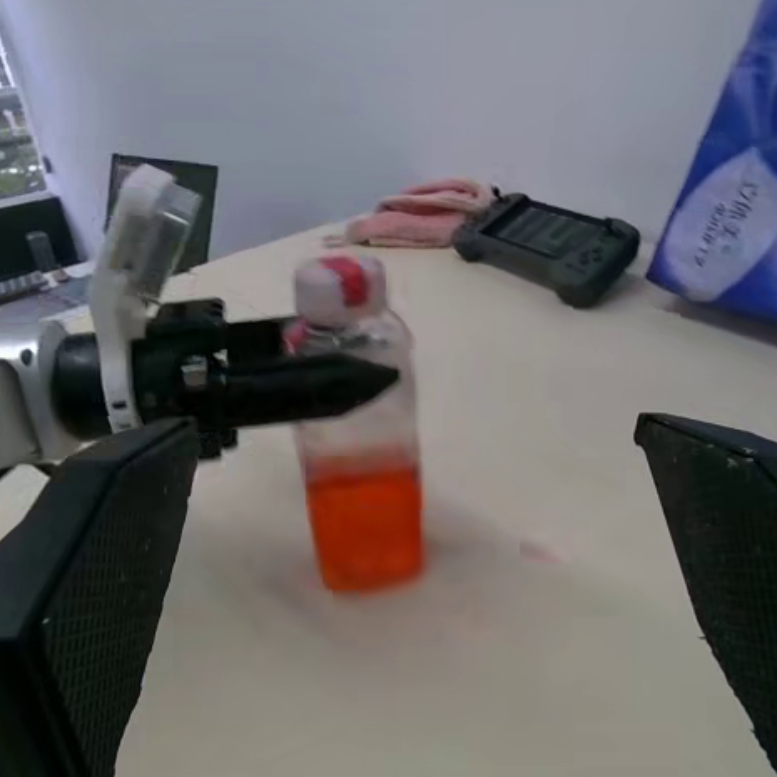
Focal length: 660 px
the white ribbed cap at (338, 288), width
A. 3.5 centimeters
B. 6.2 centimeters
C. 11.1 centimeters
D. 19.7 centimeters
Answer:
A
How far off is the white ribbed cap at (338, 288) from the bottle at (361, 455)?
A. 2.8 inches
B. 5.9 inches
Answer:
A
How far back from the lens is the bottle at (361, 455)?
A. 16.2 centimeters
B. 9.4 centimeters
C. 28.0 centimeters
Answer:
C
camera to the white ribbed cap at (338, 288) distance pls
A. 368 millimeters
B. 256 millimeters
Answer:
B
